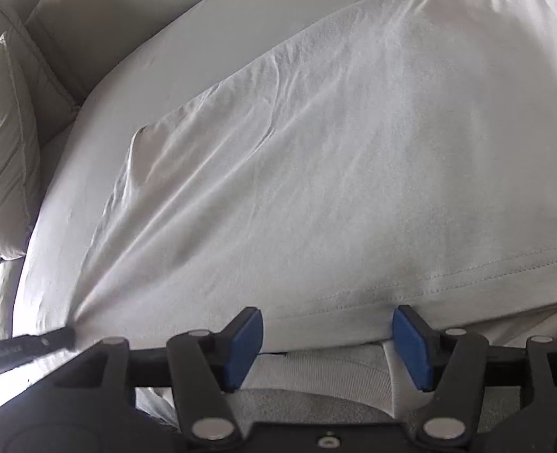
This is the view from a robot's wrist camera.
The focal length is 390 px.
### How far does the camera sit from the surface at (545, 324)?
approximately 11.9 cm

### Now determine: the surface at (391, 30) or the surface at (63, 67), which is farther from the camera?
the surface at (63, 67)

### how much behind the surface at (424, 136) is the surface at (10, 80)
approximately 50.1 cm

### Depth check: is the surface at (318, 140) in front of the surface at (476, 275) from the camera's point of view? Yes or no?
no

